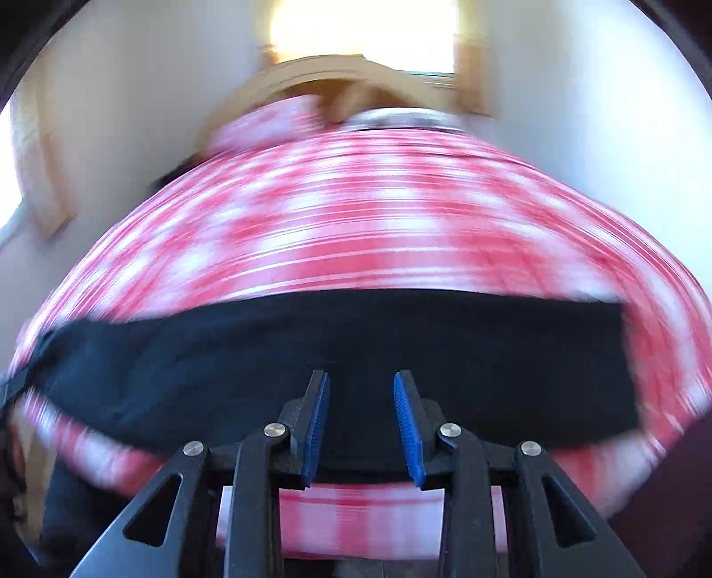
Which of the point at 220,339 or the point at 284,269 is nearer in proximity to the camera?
the point at 220,339

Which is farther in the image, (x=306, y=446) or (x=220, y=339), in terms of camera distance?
(x=220, y=339)

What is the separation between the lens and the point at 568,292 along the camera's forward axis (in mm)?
196

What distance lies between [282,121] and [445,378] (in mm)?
1359

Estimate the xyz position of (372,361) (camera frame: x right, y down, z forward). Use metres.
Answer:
(0.009, 0.037, 0.181)

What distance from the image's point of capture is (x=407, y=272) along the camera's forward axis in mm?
235

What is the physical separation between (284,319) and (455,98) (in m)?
1.903

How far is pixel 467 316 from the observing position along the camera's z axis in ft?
0.638

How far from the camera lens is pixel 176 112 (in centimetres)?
127.1

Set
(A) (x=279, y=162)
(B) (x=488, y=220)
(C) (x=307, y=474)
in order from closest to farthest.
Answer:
(C) (x=307, y=474)
(B) (x=488, y=220)
(A) (x=279, y=162)

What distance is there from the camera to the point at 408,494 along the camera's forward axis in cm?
12.7

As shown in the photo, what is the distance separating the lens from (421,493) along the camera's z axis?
127mm

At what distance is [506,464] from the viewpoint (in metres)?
0.061

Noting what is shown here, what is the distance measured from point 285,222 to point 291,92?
1.544 metres

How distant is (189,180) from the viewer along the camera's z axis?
0.854 meters

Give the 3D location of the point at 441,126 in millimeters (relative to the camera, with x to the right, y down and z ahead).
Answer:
(433, -944, 1158)

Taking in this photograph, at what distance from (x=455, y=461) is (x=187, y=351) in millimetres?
223

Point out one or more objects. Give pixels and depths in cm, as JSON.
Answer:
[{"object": "pants", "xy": [337, 355], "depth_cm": 18.6}]
